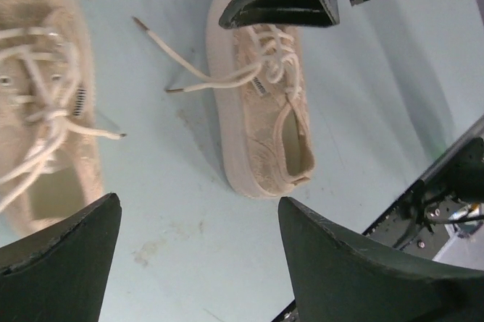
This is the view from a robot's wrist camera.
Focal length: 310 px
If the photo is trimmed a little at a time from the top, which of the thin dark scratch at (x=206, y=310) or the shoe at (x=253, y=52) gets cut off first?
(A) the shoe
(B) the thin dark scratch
(A)
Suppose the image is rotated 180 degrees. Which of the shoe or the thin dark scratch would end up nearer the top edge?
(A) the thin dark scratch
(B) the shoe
(A)
